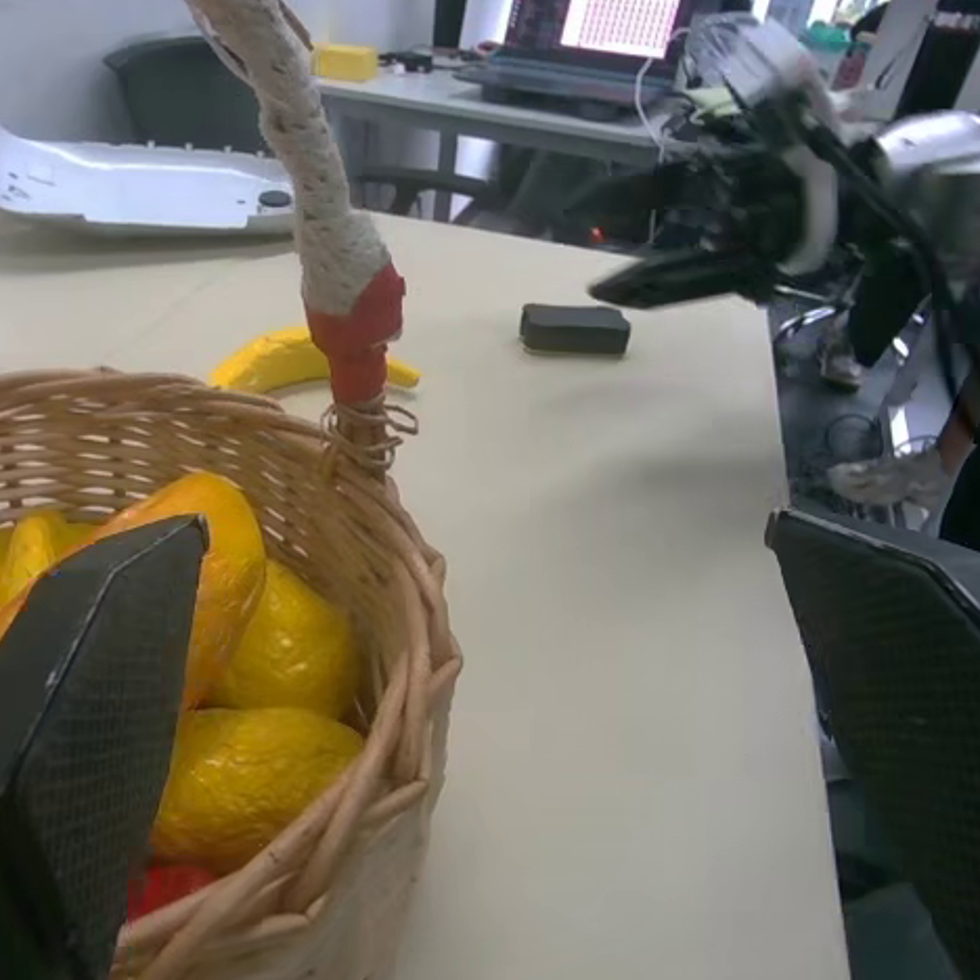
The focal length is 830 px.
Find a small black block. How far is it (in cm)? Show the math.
Pixel: (574, 327)
Edges: (519, 327), (628, 334)
Size in the image = √((628 - 519)² + (334 - 327)²) = 109 px
True size ≈ 6.8 cm
Depth = focal length × true size / size in the image = 830 × 6.8 / 109 = 51.8 cm
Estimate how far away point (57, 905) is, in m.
0.061
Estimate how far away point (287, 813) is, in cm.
20.8
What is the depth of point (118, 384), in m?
0.257
